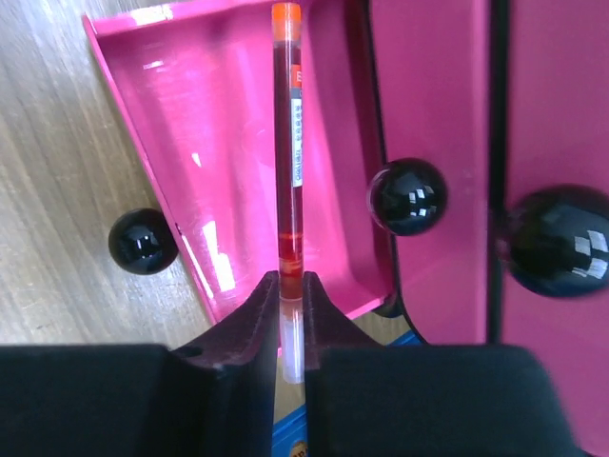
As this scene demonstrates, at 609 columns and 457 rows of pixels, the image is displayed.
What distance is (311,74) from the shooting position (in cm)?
19.7

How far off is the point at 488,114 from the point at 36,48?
6.91 inches

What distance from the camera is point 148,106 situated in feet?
0.580

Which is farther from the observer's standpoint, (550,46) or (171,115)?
(171,115)

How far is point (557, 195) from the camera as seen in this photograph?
0.096 meters

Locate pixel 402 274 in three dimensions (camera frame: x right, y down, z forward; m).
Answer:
(0.048, 0.022, 0.190)

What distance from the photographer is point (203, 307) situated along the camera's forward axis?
22.1cm

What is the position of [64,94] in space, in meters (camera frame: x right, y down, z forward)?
(-0.105, -0.059, 0.160)

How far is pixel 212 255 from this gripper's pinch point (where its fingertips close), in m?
0.081

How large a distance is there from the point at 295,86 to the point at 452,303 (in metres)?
0.113

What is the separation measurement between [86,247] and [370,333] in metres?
0.212

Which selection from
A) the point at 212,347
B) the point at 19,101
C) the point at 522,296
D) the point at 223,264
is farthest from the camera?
the point at 223,264

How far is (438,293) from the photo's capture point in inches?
6.66

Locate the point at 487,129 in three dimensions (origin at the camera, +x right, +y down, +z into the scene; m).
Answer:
(0.058, -0.032, 0.118)

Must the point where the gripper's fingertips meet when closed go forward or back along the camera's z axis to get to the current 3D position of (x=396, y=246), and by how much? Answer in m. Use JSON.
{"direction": "forward", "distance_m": 0.036}

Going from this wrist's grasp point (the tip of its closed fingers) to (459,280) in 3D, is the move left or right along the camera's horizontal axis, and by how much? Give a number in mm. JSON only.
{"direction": "right", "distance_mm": 69}

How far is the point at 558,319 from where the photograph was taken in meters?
0.119

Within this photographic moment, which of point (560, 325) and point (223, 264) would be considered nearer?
point (560, 325)

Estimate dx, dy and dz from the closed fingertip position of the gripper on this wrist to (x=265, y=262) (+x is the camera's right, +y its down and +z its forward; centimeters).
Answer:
(-2.0, 0.0, 8.3)

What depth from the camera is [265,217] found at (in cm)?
22.4

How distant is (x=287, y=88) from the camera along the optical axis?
0.113 m

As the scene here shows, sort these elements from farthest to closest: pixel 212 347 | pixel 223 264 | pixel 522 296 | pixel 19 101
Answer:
pixel 223 264 → pixel 19 101 → pixel 522 296 → pixel 212 347

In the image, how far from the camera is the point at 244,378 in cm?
6.2

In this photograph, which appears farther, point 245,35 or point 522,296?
point 245,35

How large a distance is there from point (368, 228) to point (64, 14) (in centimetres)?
18.7

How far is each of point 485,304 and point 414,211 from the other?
0.048m

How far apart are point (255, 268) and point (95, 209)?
0.305ft
